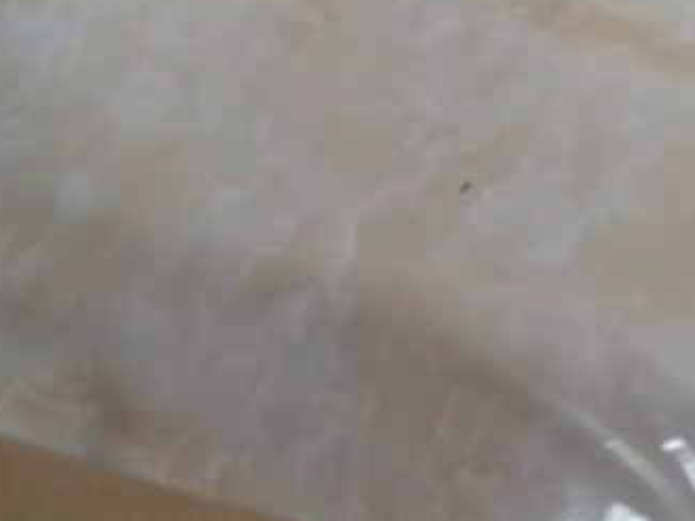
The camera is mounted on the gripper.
Camera distance of the surface at 630,1? In mm, please. -> 256
Camera distance of the surface at 560,282? In mm, please. -> 231
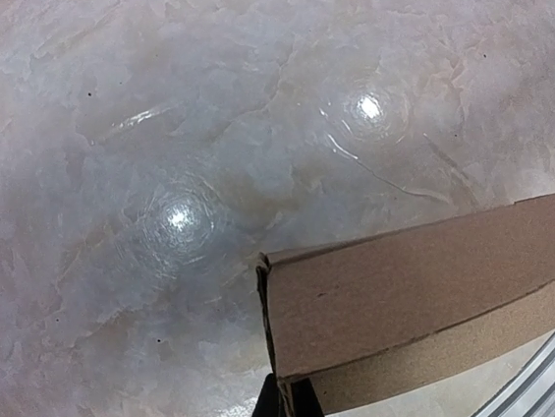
Camera distance of the surface at 162,374? In mm, please. -> 178
Camera distance of the surface at 73,308? In mm, please. -> 179
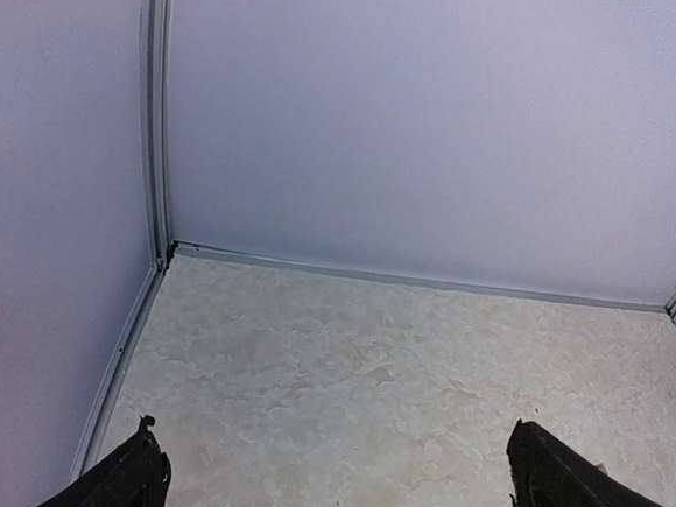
Camera distance of the surface at 347,462? In mm, please. -> 432
Camera distance of the surface at 18,408? In mm, please. -> 264
